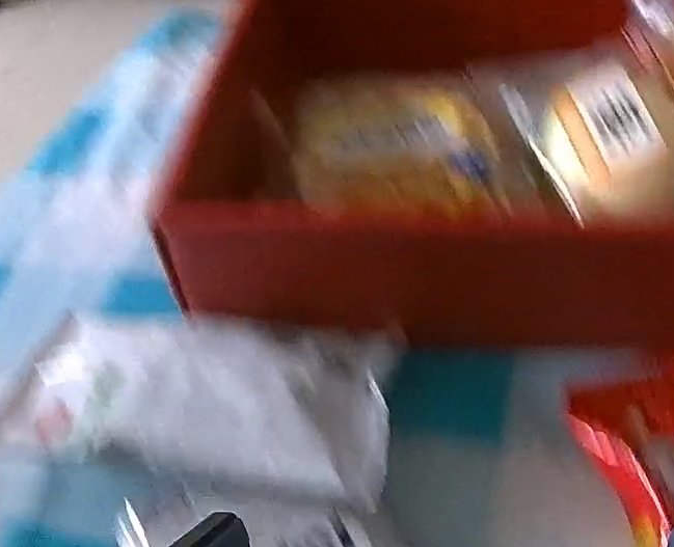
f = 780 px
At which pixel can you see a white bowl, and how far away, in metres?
I don't see any white bowl in this image.
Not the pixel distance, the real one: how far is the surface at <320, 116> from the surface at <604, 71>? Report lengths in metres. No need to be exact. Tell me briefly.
roughly 0.11 m
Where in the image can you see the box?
<568, 275>
